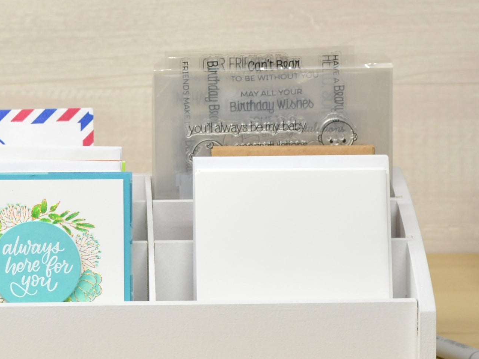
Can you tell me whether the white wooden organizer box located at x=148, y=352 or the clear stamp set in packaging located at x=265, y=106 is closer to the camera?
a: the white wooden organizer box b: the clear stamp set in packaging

a

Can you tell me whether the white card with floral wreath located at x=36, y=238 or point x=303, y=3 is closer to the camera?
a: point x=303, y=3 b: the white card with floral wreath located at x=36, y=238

b

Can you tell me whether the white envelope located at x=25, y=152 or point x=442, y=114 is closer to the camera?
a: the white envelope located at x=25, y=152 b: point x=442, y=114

a

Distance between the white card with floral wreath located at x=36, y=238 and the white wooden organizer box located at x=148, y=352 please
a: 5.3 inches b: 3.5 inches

b

